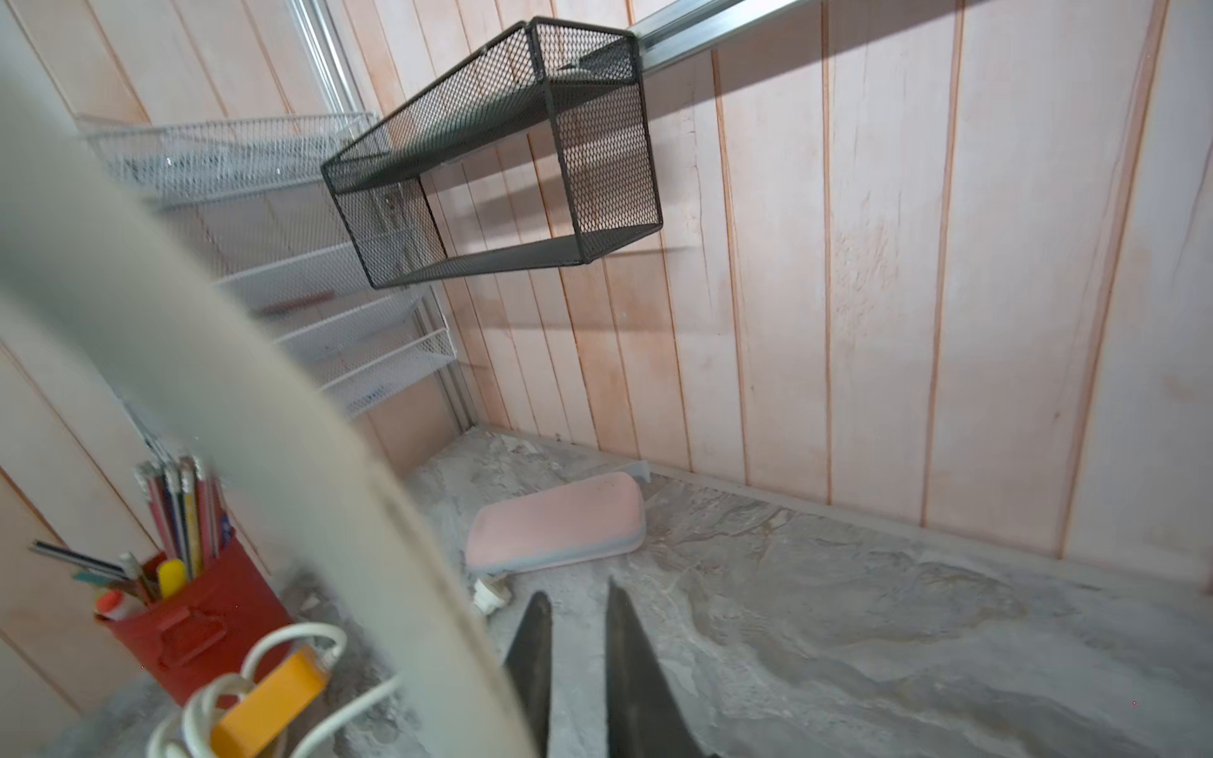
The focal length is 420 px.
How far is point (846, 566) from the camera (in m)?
0.325
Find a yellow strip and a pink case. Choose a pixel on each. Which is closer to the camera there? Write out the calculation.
Yellow strip: at (270, 702), depth ≈ 28.4 cm
Pink case: at (557, 532), depth ≈ 39.0 cm
Depths: 28.4 < 39.0
Closer: yellow strip
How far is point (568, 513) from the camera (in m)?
0.401
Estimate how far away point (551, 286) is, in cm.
52.7
